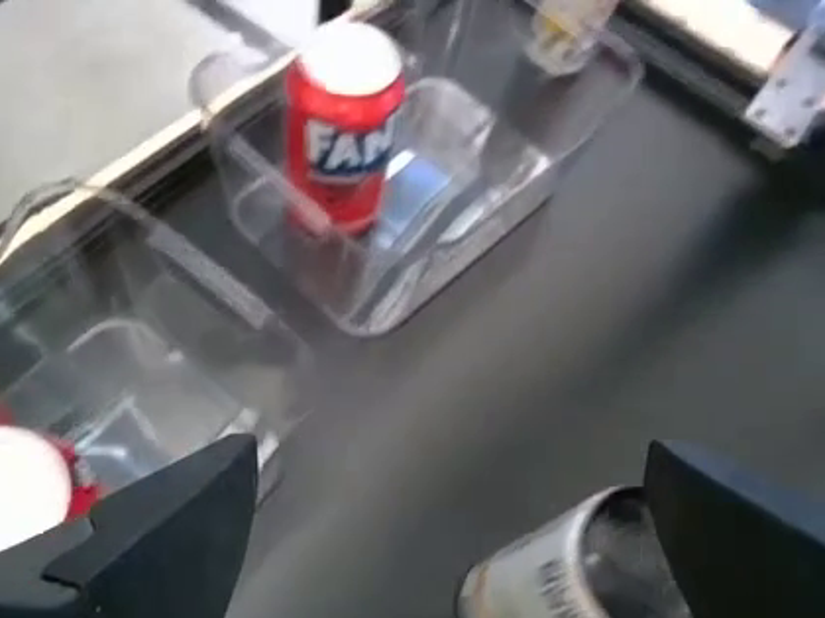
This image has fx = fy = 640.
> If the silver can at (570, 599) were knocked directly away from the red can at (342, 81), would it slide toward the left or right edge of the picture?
right
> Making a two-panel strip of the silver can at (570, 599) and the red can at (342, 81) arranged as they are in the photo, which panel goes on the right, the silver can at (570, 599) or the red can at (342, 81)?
the silver can
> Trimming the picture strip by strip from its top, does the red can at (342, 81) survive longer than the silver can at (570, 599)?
no
